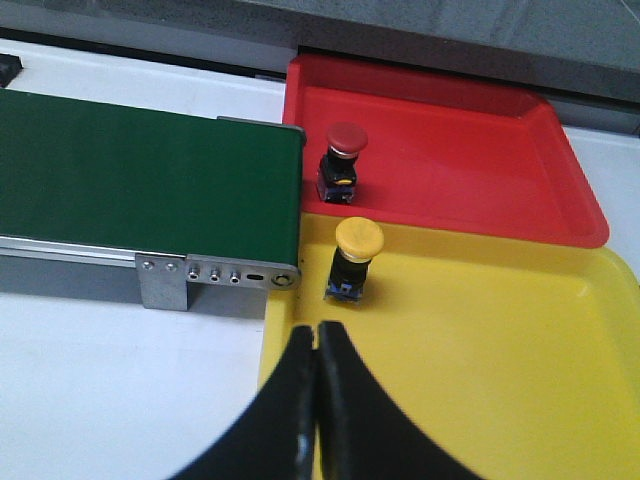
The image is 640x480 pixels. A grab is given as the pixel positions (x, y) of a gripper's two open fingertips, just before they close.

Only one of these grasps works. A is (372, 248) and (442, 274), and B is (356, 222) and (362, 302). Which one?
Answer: B

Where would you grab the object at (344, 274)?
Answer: [[317, 246], [387, 271]]

